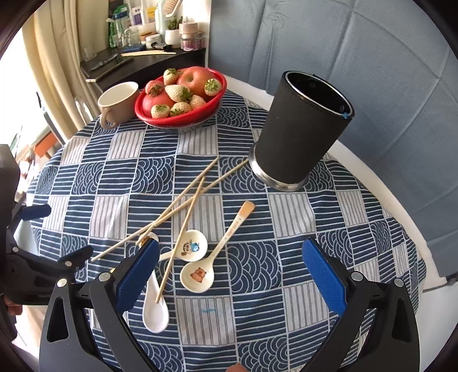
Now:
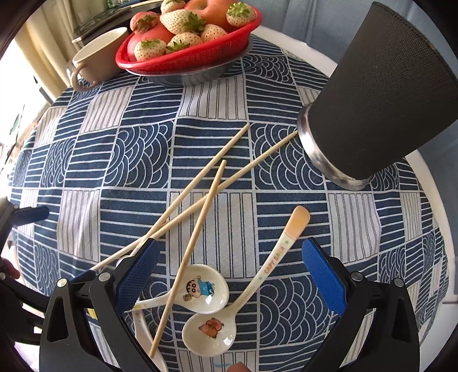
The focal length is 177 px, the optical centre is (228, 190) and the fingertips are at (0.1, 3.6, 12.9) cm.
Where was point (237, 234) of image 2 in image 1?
[211, 217]
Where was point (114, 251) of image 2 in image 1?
[135, 231]
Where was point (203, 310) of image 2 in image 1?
[193, 260]
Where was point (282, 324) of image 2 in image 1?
[245, 275]
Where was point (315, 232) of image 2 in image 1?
[260, 216]
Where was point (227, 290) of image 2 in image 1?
[207, 245]
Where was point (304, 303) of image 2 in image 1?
[258, 261]
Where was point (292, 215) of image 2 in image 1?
[242, 206]
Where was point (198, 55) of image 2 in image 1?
[189, 118]
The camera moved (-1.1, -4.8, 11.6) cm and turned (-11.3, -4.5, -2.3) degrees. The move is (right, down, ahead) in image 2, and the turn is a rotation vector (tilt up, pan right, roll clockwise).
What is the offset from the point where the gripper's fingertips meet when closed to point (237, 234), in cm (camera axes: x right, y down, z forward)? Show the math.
Same point in image 1: (211, 217)
Lens distortion: small
Corrected for the turn = (211, 217) rotated by (11.3, 4.5, 2.3) degrees = (225, 181)
Shift in y = 181 − 234 = -53 px
Pixels from centre = 181 − 190 = -9 px
Depth = (focal length × move down − pixels from centre × move ahead) ÷ shift = (177 × (-4.8) − (-9) × 11.6) ÷ (-53) = (-849.6 − (-104.4)) ÷ (-53) = -745.2 ÷ (-53) = 14.1 cm
Right of the camera = (x − centre x) × depth ÷ focal length = (237 − 228) × 14.1 ÷ 177 = 0.7 cm
Down from the camera = (y − centre y) × depth ÷ focal length = (234 − 190) × 14.1 ÷ 177 = 3.5 cm
From the fingertips = (right, down, depth) − fingertips = (0.7, 3.5, 14.1) − (0.1, 3.6, 12.9) = (0.6, -0.1, 1.2) cm
Between the fingers? maybe
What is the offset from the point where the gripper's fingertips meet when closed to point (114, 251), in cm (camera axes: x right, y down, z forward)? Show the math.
Same point in image 1: (135, 231)
Lens distortion: too large to triangulate
Estimated depth ≈ 12.9 cm
Right of the camera ≈ -10.4 cm
Down from the camera ≈ 5.6 cm
From the fingertips = (right, down, depth) − fingertips = (-10.4, 5.6, 12.9) − (0.1, 3.6, 12.9) = (-10.5, 2.0, 0.0) cm
Between the fingers? no
